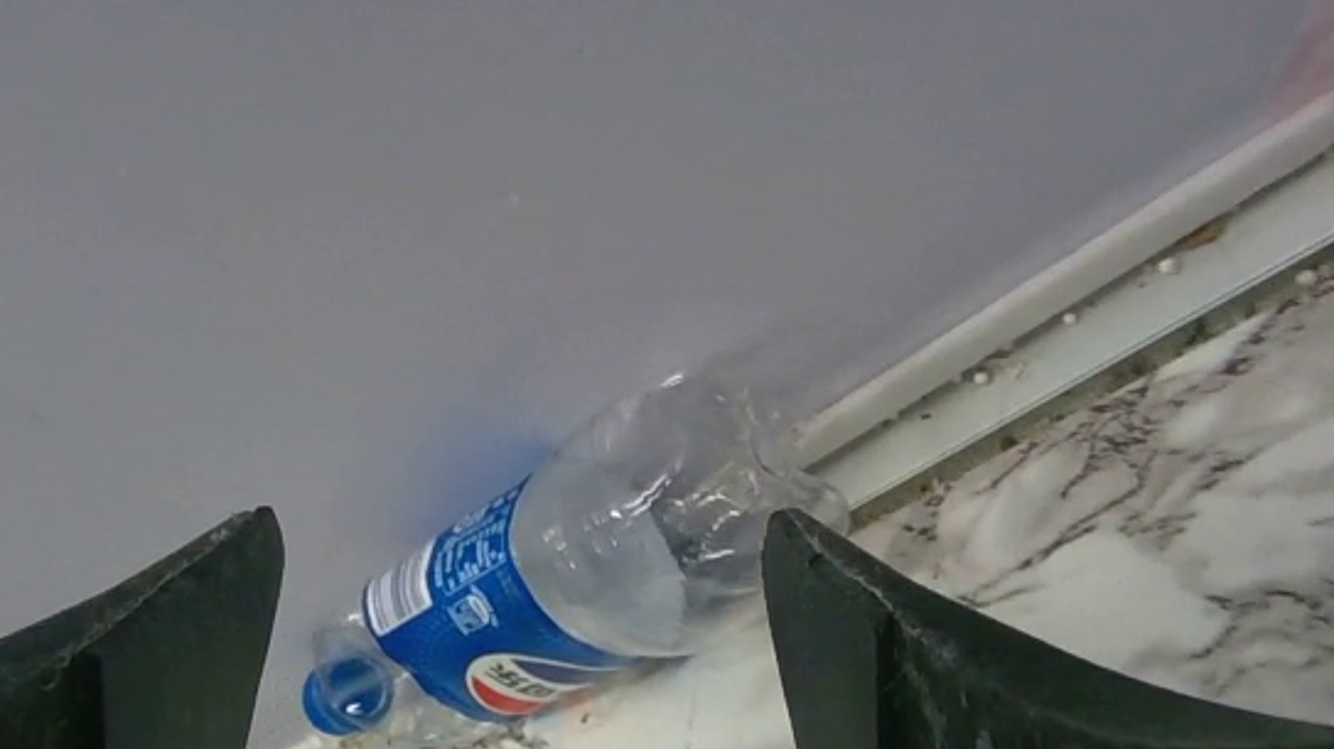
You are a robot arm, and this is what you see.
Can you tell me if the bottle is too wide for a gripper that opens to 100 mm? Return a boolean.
False

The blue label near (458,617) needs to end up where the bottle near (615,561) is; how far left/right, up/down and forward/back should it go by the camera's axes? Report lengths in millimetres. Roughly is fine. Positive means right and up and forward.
41, 21, -35

